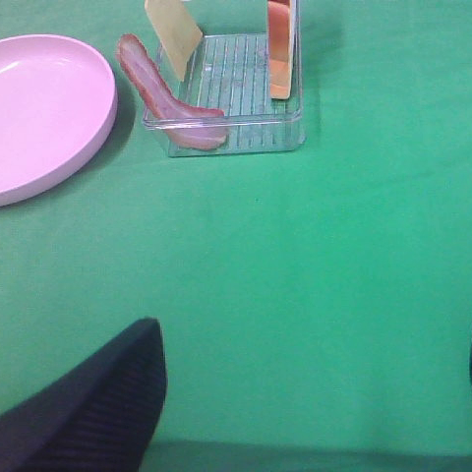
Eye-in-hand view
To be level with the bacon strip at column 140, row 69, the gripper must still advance 0.307 meters.
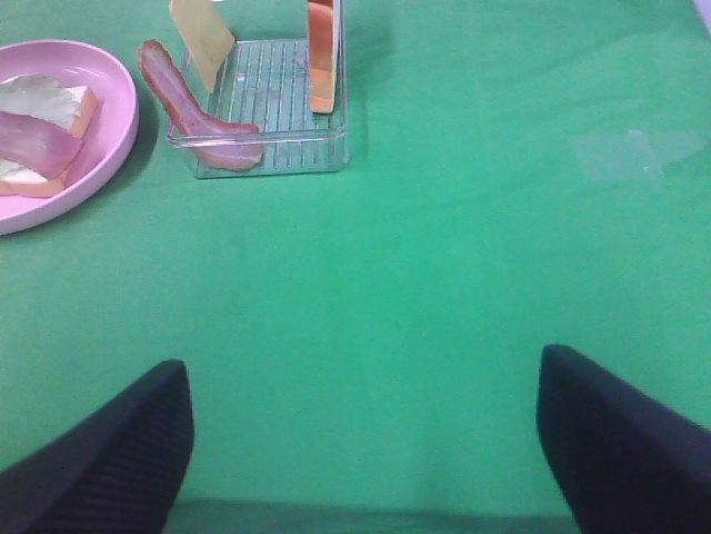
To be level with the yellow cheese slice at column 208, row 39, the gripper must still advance 0.412 meters.
